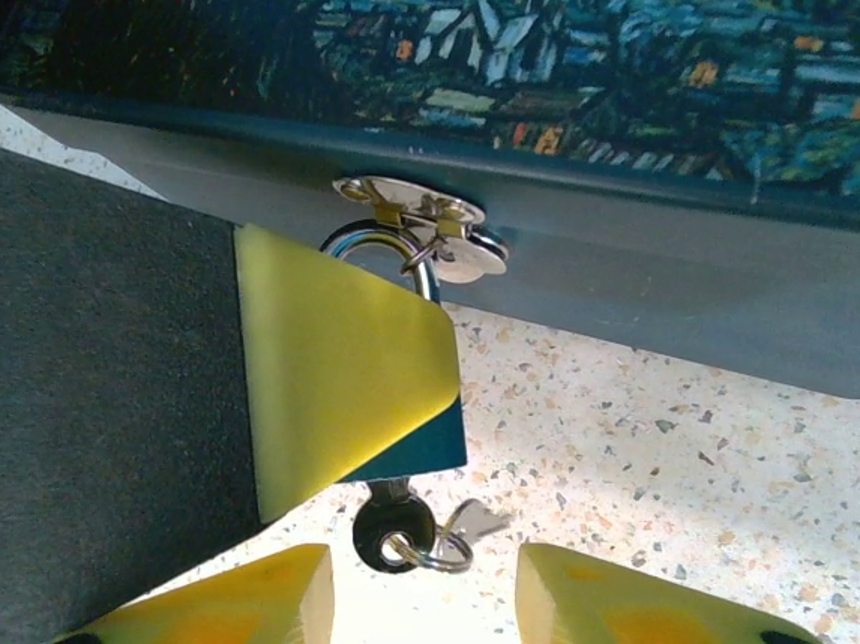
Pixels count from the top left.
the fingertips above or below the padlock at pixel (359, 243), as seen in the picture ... Below.
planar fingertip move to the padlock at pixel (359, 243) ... Left 0 inches, then up 2 inches.
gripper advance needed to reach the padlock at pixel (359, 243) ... 1 inch.
